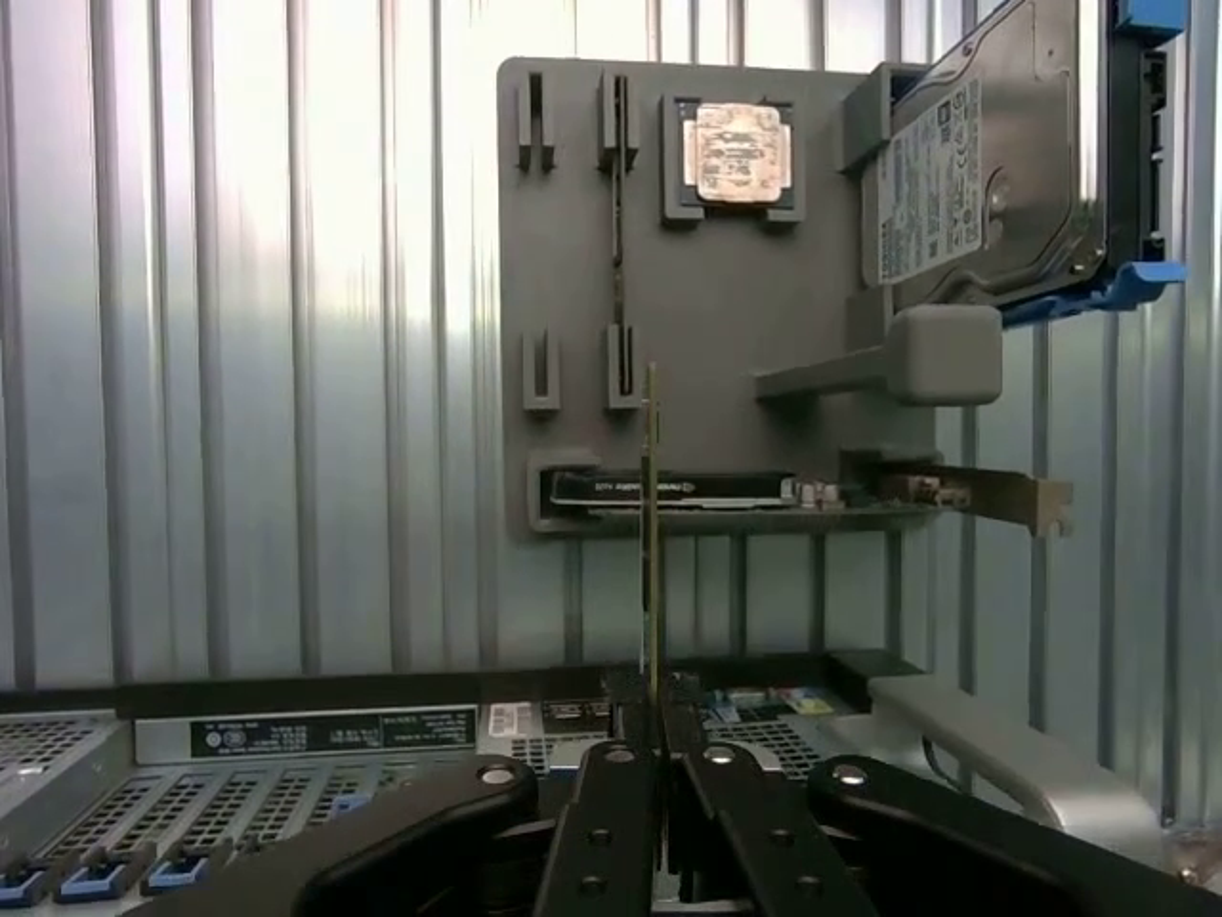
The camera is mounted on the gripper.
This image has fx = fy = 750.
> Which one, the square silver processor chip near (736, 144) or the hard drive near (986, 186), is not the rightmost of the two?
the square silver processor chip
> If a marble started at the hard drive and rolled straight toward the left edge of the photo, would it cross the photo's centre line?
yes
